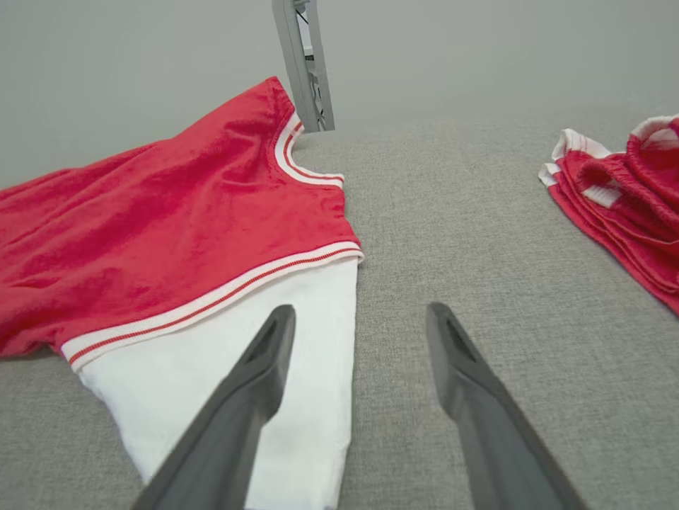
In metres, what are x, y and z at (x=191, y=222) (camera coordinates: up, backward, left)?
(0.021, -0.235, 0.096)

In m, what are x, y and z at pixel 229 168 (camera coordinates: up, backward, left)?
(0.067, -0.286, 0.086)

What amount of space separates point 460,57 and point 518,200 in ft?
1.664

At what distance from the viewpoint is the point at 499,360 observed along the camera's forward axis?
0.149 metres

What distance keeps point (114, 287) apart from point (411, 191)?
0.654 ft

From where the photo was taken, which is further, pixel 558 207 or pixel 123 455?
pixel 558 207

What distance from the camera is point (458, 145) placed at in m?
0.319

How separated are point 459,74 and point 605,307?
23.62 inches

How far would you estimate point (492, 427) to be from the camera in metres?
0.066

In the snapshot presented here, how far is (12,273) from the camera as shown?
0.220 meters

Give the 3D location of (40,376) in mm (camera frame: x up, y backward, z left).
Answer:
(-62, -179, 154)

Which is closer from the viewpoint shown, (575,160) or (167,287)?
(167,287)

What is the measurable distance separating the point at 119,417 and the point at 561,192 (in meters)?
0.280

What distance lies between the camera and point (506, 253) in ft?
0.645

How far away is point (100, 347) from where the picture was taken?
0.549ft

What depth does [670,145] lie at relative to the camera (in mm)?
201

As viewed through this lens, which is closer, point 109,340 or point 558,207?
point 109,340

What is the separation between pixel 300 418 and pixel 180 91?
69.9 cm

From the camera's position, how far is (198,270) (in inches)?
8.33

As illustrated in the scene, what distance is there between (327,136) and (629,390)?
0.343 m

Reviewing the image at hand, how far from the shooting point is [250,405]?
0.075 metres

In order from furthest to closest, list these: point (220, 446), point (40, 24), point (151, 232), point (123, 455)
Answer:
1. point (40, 24)
2. point (151, 232)
3. point (123, 455)
4. point (220, 446)

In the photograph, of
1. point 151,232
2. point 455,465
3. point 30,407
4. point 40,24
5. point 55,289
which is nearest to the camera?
point 455,465
